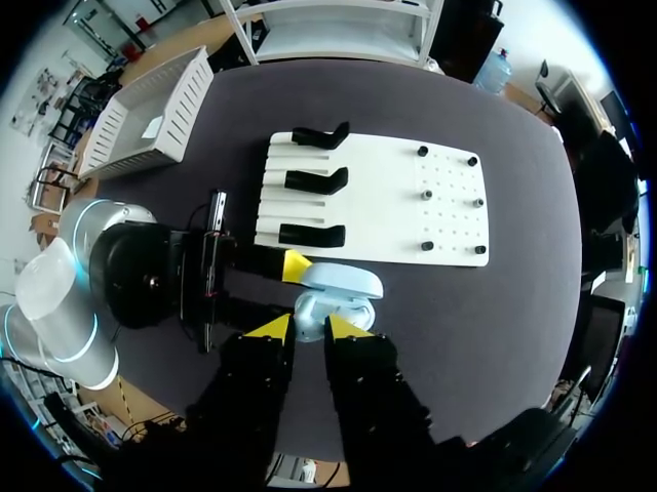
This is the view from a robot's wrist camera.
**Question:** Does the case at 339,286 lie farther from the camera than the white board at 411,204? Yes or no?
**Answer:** No

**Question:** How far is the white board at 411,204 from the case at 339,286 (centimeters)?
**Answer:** About 16.8 centimeters

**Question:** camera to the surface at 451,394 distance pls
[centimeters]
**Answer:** About 20.3 centimeters

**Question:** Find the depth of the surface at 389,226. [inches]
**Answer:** About 9.3 inches

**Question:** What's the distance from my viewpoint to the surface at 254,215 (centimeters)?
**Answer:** About 26.3 centimeters

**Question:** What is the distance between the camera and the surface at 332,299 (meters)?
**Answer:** About 0.128 meters

